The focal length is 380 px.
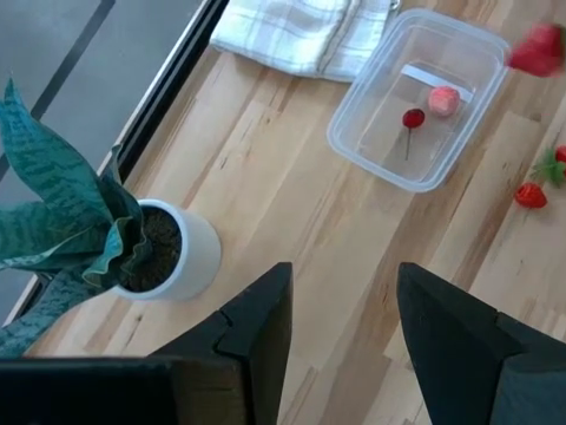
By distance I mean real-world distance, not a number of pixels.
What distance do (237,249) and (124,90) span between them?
144.6 centimetres

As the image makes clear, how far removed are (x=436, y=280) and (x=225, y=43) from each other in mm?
432

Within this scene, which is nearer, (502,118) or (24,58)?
(502,118)

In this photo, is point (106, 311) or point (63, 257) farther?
point (106, 311)

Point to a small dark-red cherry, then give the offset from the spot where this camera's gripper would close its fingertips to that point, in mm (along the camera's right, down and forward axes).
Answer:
(412, 118), offset (115, -118, 282)

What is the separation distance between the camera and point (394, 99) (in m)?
0.416

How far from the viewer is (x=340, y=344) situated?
37.7 cm

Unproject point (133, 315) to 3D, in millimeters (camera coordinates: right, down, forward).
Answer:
(-168, 117, 448)

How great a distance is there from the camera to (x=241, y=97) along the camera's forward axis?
0.472 m

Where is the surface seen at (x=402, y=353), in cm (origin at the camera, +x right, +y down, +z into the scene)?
(11.6, 13.6, 35.8)

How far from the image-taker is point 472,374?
0.208 feet

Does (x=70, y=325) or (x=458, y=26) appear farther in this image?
(x=70, y=325)

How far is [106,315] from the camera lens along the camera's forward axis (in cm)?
45.8

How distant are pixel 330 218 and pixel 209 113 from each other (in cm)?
20.3

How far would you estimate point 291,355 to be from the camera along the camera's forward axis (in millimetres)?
388

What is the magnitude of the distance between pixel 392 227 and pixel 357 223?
3.6 centimetres

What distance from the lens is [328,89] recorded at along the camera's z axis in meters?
0.442

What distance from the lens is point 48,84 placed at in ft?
5.766
